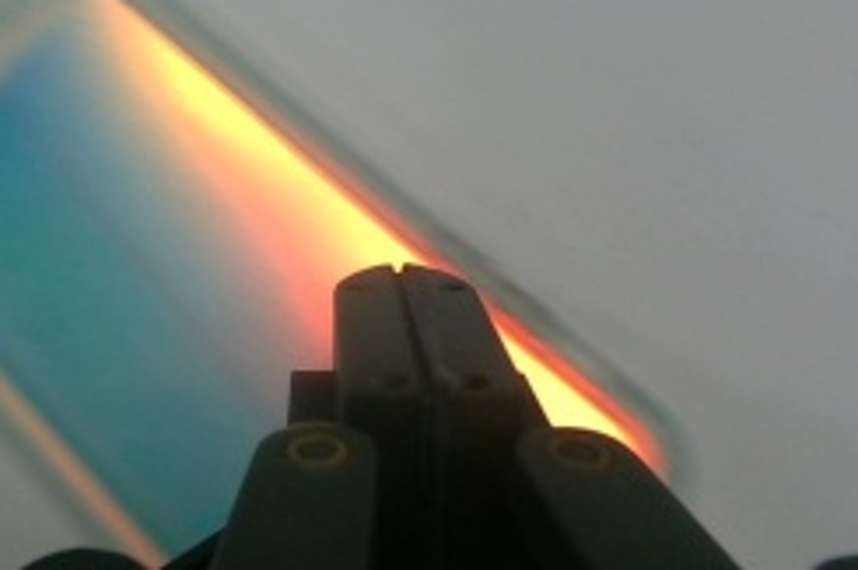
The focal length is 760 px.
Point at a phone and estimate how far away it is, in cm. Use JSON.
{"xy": [103, 215], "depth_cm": 13.8}
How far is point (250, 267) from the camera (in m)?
0.133
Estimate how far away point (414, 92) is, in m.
0.138
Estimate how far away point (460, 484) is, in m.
0.074
